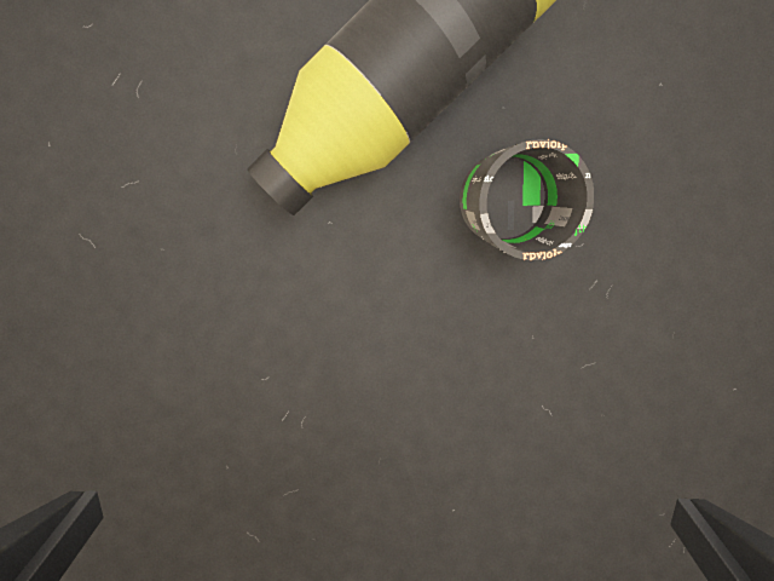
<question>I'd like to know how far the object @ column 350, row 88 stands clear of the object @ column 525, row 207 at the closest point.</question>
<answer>roughly 1.3 inches</answer>
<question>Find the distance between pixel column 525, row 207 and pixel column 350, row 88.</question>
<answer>roughly 4.8 inches</answer>
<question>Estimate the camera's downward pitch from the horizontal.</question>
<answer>roughly 76°</answer>
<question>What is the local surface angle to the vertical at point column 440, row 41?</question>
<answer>roughly 77°</answer>
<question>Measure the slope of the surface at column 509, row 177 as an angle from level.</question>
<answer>roughly 0°</answer>
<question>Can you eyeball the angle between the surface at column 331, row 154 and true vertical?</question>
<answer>roughly 56°</answer>
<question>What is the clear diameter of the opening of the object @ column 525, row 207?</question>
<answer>roughly 1.9 inches</answer>
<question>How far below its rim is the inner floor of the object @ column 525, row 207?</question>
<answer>roughly 1.6 inches</answer>
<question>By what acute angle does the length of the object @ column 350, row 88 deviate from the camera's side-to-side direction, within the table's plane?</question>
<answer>roughly 43°</answer>
